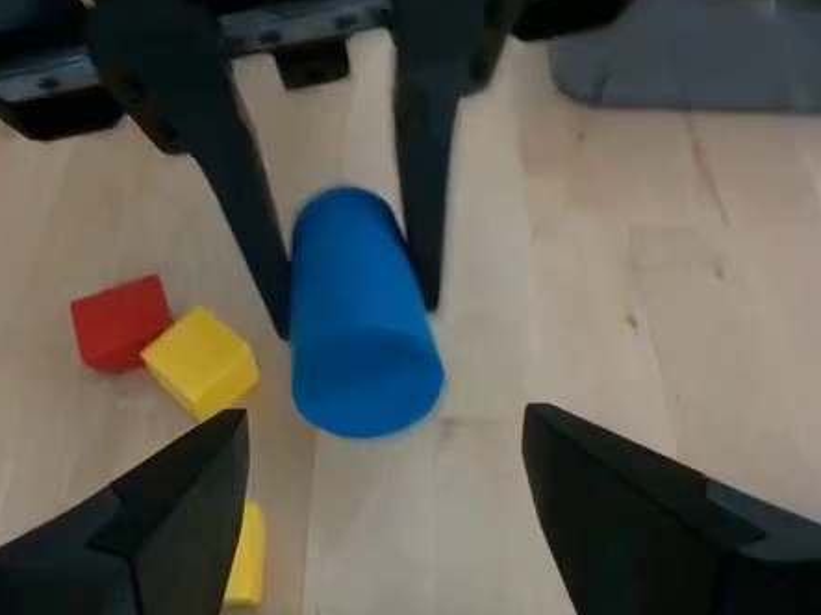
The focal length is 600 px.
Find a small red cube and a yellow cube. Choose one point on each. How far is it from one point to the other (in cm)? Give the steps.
Small red cube: at (121, 315), depth ≈ 24.1 cm
Yellow cube: at (199, 356), depth ≈ 22.2 cm
Difference in the image plane ≈ 3.9 cm
Depth difference = 24.1 - 22.2 = 1.9 cm
Distance = sqrt(difference in the image plane^2 + depth difference^2) = sqrt(3.9^2 + 1.9^2) = 4.3 cm
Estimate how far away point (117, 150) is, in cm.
31.7
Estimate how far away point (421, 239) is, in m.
0.14
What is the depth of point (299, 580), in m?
0.21
